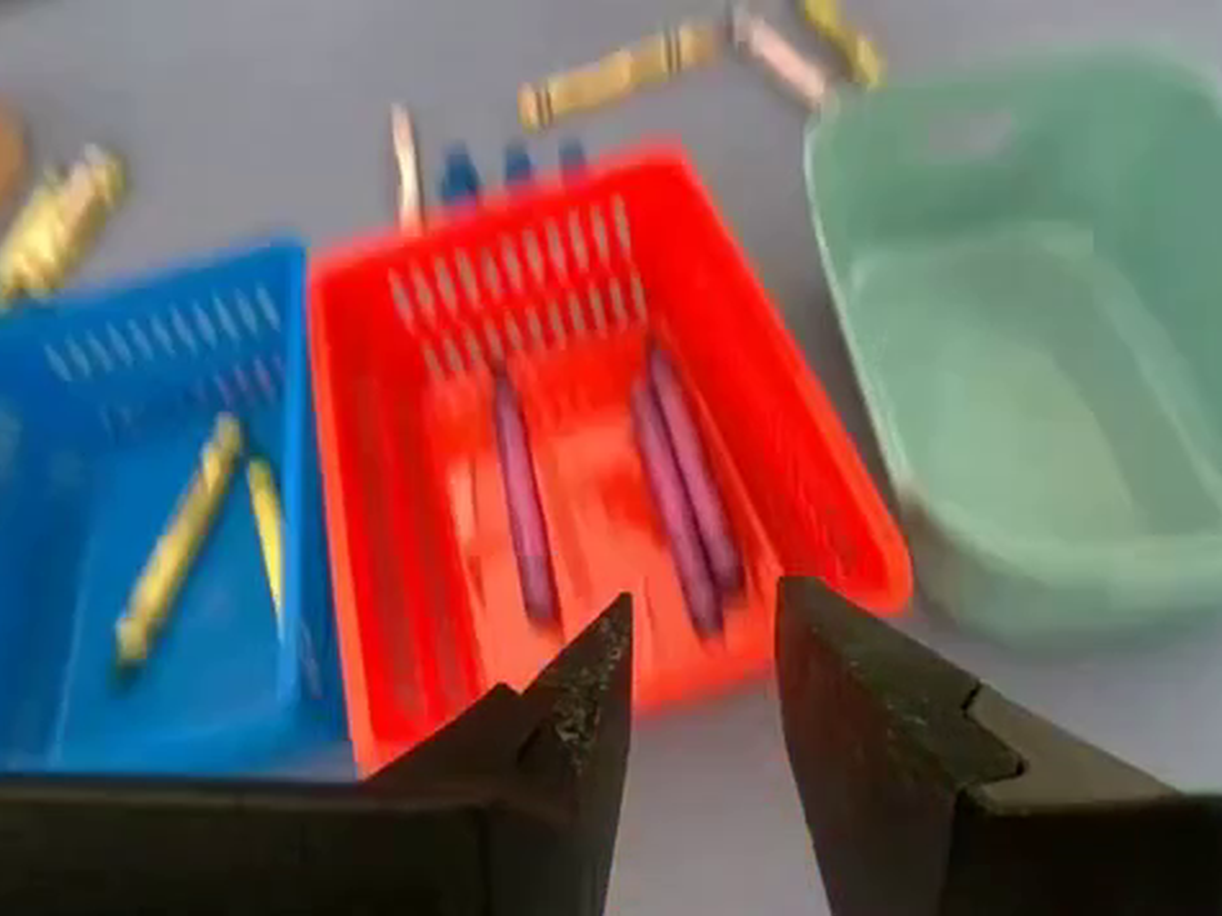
The location of the red tray at (590, 266): how do I move the green tray at (1128, 320) there, using the camera's left/right, up/down and forward/back? Roughly is fine.
=> 157 mm to the left, 19 mm up, 17 mm forward.
Pick the yellow crayon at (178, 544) as your reference: is the green tray at (1128, 320) to the left or to the right in the frame?
=> Right.
Keeping the blue tray at (88, 384) where it is, which way must the red tray at (590, 266) be moved to reach it, right or left?
=> Left.
